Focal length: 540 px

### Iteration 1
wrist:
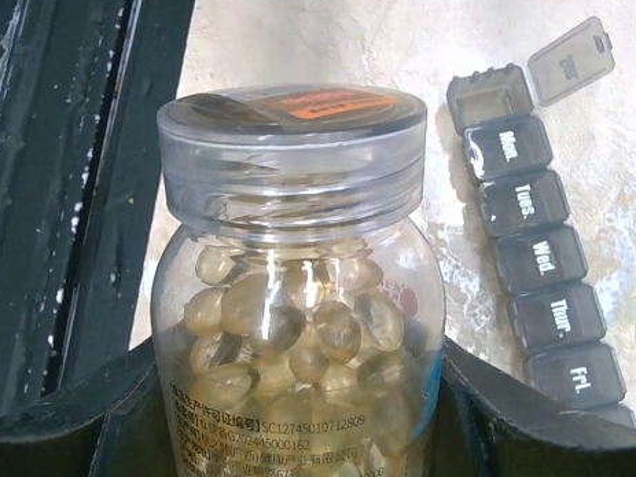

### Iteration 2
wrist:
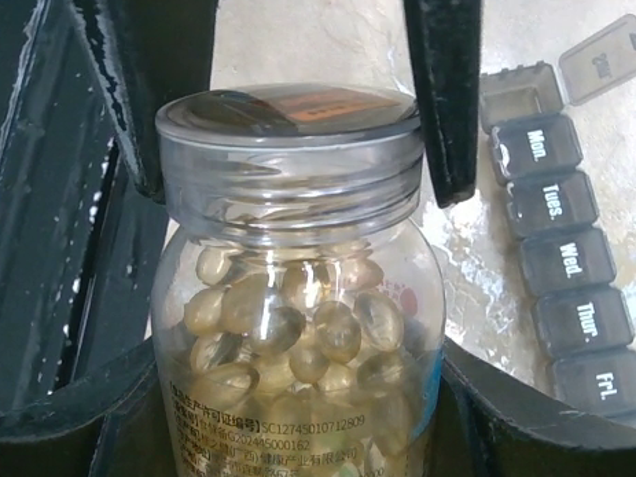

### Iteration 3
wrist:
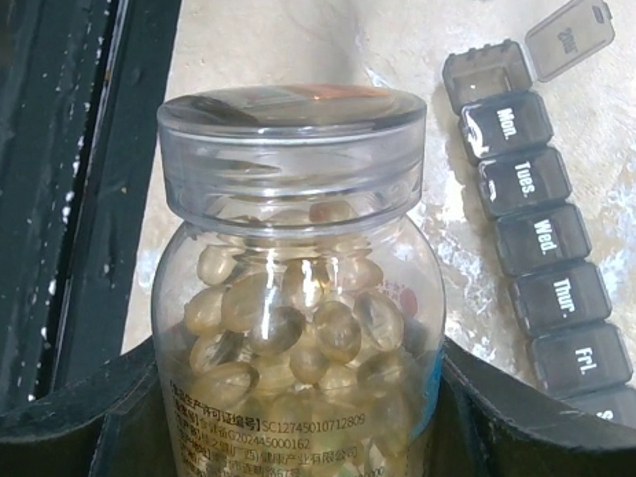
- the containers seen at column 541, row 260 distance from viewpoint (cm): 25
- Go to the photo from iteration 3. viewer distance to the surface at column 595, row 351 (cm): 24
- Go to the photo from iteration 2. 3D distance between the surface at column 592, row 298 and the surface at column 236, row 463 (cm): 21
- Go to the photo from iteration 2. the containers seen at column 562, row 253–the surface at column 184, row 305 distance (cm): 21
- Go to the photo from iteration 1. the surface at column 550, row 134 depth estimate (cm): 29
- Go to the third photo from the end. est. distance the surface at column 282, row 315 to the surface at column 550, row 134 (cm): 26
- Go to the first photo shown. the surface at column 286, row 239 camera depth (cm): 7
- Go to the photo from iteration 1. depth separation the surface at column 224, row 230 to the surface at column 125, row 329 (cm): 22
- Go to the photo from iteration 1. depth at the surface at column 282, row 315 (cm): 7
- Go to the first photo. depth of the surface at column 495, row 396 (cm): 9
